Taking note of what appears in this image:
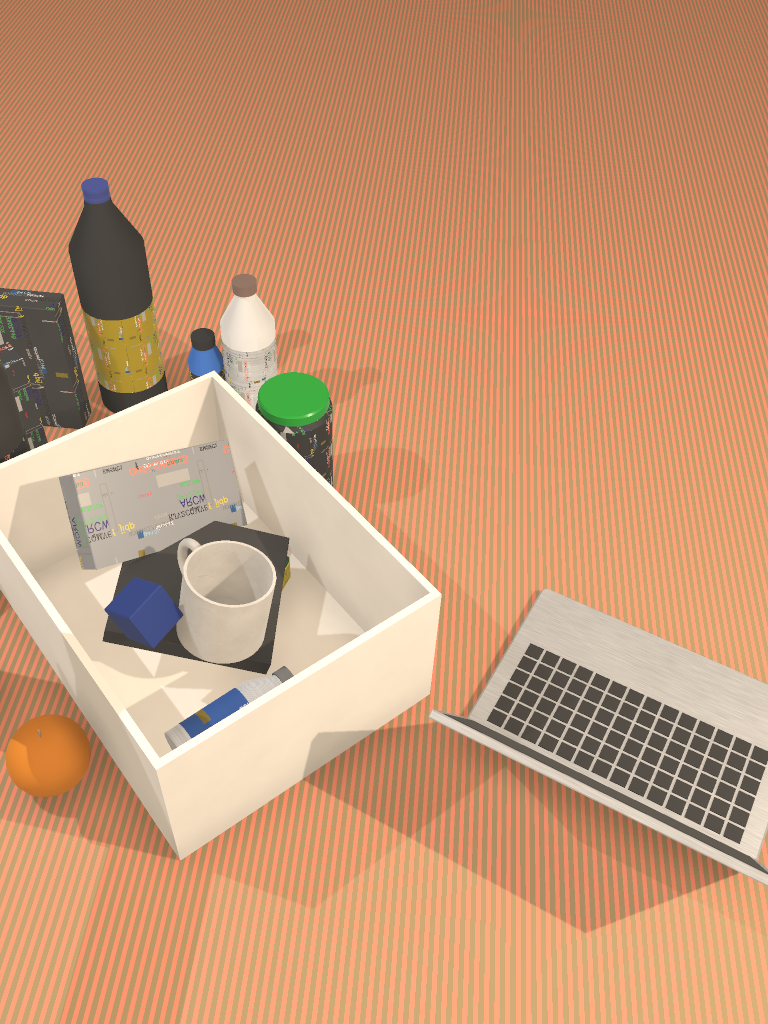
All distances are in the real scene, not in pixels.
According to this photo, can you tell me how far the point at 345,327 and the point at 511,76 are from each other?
908mm

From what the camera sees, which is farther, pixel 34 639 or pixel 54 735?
pixel 34 639

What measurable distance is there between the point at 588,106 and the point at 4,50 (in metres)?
1.19

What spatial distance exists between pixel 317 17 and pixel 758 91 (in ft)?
3.13

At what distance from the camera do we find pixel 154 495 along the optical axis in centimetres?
106.7

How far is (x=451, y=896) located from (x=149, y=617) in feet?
1.24

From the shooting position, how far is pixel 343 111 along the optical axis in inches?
76.91

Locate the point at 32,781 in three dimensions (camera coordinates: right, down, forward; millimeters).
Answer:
(-323, 247, 936)

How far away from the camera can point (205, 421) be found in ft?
3.89

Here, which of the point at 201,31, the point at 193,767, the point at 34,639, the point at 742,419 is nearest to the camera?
the point at 193,767

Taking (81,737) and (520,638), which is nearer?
(81,737)

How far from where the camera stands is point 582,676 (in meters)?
1.08

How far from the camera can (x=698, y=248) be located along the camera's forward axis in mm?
1669

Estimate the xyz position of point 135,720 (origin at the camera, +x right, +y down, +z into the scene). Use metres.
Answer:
(-0.253, 0.212, 1.037)

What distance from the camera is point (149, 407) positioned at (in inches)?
43.99

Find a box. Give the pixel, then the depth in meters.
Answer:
[150,502], 1.064 meters

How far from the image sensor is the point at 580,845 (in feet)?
3.16

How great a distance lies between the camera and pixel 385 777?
100.6 centimetres
